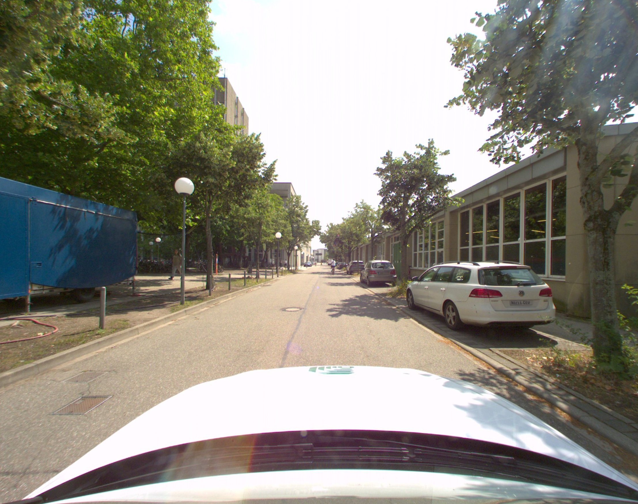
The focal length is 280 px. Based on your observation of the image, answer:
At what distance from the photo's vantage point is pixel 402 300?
1057 cm

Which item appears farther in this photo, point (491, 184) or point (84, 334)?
point (491, 184)

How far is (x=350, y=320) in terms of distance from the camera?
7.04 metres

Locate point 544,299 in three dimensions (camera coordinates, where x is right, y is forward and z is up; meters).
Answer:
(4.33, 5.15, -0.88)

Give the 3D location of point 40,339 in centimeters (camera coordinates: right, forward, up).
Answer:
(-474, 489, -148)

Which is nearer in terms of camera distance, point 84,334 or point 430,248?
point 84,334

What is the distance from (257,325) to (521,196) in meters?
9.92

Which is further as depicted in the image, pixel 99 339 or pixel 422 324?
pixel 422 324

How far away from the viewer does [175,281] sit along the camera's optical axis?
54.3 ft

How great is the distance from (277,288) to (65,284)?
8.87 metres

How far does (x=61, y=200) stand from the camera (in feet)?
24.7

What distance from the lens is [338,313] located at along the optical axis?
7.96m

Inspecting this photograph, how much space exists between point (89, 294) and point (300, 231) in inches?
1125

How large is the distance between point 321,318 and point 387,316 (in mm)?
1826

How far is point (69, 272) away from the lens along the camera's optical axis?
770cm

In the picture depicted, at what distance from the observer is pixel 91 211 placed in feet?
27.7

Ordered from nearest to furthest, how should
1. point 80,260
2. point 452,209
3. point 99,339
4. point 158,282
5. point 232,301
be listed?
point 99,339
point 80,260
point 232,301
point 452,209
point 158,282

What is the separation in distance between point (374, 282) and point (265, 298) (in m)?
8.24

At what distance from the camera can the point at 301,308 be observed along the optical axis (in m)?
8.81

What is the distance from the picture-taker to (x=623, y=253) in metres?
6.75

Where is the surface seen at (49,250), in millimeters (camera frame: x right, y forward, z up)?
(-6668, 7164, 24)

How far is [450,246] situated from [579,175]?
11.3 meters

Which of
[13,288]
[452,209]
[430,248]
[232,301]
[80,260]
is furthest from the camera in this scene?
[430,248]
